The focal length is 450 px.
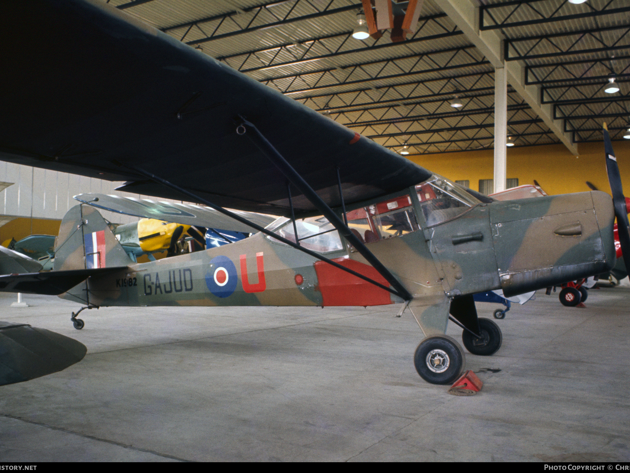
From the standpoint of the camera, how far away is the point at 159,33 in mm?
2223

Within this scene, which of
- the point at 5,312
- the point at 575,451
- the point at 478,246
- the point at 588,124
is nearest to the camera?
the point at 575,451

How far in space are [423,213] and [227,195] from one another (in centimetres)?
199

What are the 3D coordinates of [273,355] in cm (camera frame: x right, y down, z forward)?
(-47, 136, 513)

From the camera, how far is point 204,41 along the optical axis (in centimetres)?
1507

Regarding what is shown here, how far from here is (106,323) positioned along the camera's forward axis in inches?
302

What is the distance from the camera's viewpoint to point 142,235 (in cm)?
1349

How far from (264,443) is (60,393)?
2039mm

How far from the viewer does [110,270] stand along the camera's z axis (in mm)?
6230

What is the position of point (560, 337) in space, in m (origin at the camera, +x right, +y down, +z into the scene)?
(3.51, 1.44, 6.32)

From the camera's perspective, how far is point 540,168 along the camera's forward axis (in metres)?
27.0

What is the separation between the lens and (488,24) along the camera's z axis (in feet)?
43.0

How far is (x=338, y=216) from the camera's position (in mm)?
4968

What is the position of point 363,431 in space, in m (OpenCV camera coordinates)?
(0.29, 1.18, 2.69)

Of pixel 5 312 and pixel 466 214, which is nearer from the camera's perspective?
pixel 466 214

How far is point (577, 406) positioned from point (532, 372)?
105 cm

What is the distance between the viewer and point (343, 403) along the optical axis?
129 inches

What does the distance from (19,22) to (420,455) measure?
2.68m

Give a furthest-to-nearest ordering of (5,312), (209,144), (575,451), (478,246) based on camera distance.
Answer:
(5,312) → (478,246) → (209,144) → (575,451)

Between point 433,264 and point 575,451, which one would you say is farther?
point 433,264

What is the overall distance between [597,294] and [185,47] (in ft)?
55.6

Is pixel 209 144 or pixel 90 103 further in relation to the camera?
pixel 209 144

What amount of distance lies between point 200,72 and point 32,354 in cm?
162
